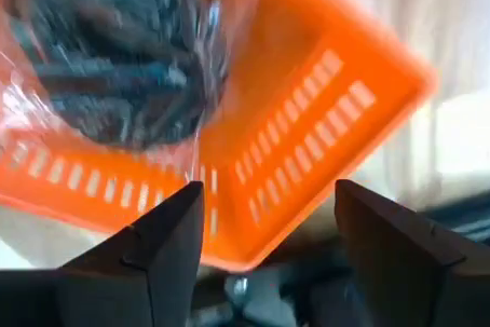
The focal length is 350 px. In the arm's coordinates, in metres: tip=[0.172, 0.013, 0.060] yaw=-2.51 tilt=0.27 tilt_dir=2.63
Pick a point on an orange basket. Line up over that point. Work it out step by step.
Orange basket: pixel (329, 84)
Spot straight below the gripper: (246, 84)
Gap right in the picture ≈ 0.032 m
Gap up in the picture ≈ 0.009 m
Picture right, in the arm's axes = (cos(yaw), sin(yaw)) = (cos(-2.51), sin(-2.51)) = (-0.807, -0.590)
Picture up, in the arm's axes = (-sin(yaw), cos(yaw)) = (0.590, -0.807)
Move = gap right · picture right + gap up · picture up = 0.032 · (-0.807, -0.590) + 0.009 · (0.590, -0.807) = (-0.021, -0.026) m
New position = tip + move = (0.172, 0.013) + (-0.021, -0.026) = (0.151, -0.013) m
Length of the move = √((-0.021)² + (-0.026)²) = 0.033 m
Lined up to begin with (within 0.02 m)? 0.033 ≥ 0.02, so no
